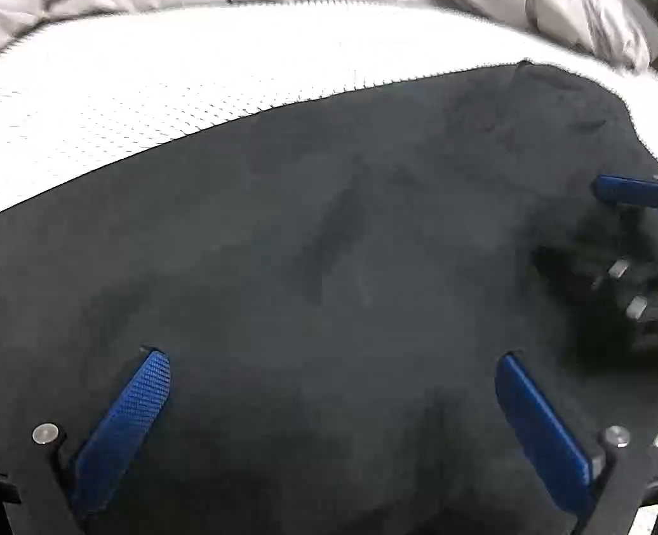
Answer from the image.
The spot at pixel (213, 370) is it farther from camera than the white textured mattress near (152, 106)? No
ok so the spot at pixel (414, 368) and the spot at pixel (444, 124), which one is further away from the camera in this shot The spot at pixel (444, 124)
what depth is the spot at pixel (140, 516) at 117 mm
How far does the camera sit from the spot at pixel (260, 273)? 186 mm
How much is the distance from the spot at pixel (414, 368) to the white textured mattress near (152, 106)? 275 mm
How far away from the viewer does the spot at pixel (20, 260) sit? 169 mm
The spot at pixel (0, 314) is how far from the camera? 151 mm
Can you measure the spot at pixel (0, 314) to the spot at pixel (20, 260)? 34 mm
